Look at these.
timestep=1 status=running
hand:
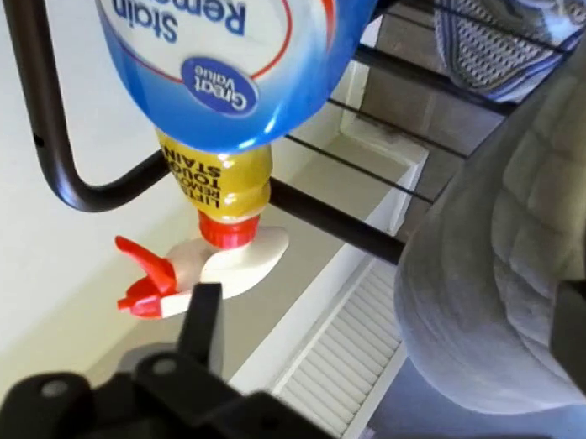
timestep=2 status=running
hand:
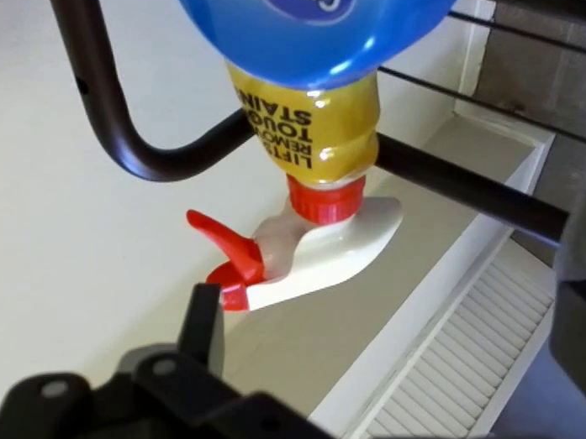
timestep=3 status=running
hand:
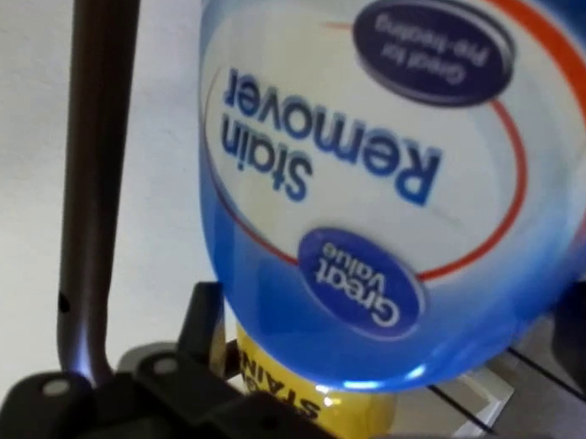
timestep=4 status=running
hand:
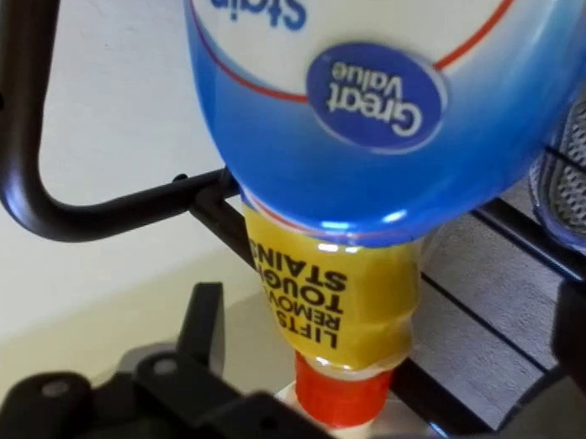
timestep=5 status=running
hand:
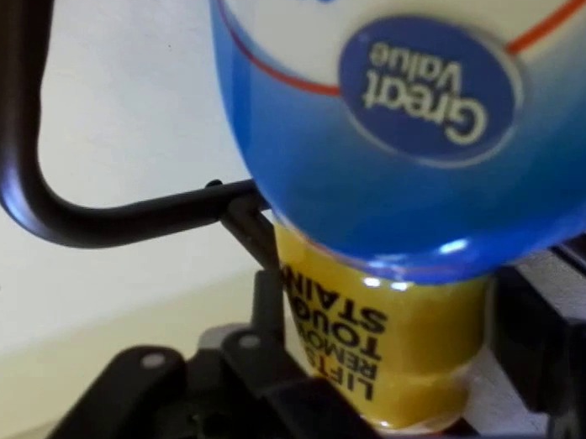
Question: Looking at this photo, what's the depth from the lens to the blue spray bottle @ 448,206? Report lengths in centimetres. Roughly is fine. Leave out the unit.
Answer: 11

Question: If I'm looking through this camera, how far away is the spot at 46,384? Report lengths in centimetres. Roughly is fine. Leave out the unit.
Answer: 84

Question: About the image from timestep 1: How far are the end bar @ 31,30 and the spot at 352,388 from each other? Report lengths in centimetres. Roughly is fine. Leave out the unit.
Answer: 134

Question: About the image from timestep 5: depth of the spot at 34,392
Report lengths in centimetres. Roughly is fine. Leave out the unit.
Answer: 83

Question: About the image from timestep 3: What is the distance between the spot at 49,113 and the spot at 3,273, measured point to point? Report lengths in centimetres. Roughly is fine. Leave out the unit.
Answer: 16

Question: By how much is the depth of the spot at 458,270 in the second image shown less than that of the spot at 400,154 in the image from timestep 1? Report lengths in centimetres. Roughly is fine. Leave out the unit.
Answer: 46

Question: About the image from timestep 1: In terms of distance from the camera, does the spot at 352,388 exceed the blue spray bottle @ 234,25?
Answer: Yes.

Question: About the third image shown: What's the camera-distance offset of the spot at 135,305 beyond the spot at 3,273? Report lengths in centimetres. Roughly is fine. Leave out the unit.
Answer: 15

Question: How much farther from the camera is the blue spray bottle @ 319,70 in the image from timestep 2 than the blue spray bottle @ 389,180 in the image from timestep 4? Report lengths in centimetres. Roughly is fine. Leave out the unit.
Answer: 4

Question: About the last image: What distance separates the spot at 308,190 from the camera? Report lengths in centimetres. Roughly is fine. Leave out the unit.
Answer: 12

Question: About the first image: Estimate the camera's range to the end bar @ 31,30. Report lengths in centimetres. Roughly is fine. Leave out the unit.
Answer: 23

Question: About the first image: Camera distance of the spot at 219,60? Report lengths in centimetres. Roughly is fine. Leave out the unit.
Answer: 21

